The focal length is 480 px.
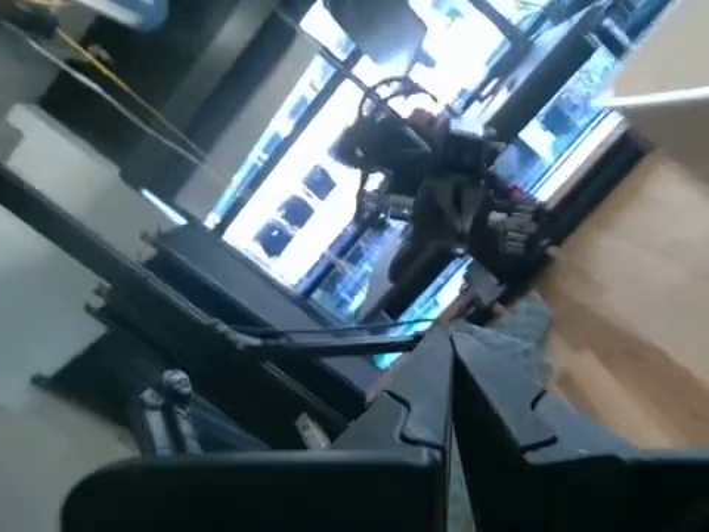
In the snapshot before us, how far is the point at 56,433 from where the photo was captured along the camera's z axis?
8.770 ft

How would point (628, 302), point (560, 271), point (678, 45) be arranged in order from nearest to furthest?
point (678, 45)
point (628, 302)
point (560, 271)

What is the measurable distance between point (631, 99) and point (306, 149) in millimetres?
3313

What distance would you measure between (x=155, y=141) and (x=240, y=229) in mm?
954

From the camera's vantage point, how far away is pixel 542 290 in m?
0.567

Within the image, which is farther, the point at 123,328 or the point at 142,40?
the point at 142,40

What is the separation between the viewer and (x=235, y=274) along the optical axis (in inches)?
125.57

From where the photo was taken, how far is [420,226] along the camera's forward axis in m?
0.466

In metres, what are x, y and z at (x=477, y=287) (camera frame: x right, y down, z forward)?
(0.178, 0.031, 0.674)

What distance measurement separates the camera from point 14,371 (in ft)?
9.179

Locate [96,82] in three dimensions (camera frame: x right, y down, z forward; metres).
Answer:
(-1.860, -1.340, 3.698)

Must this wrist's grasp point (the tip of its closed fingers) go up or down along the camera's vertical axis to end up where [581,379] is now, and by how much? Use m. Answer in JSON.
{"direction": "down", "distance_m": 0.081}

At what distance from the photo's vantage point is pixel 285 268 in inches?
142.87

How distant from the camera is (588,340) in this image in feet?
1.393

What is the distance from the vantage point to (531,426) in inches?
2.42

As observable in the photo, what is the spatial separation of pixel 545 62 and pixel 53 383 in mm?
3071

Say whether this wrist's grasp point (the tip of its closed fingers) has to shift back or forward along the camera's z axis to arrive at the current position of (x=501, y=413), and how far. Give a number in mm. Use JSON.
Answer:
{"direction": "back", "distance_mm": 41}

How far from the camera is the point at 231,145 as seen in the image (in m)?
3.653

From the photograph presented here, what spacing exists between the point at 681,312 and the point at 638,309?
4.4cm

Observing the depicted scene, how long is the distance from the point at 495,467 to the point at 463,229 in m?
0.402

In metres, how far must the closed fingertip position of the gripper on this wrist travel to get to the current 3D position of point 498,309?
0.553

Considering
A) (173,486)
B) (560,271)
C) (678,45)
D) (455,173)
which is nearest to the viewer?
(173,486)

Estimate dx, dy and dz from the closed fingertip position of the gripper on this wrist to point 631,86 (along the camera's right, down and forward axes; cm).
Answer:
(7.0, -7.9, 4.4)

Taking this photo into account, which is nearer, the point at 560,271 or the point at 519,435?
the point at 519,435

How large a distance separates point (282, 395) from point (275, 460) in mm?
719

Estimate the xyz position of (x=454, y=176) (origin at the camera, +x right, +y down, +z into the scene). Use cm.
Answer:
(10.2, -9.0, 47.7)

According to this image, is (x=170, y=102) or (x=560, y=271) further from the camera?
(x=170, y=102)
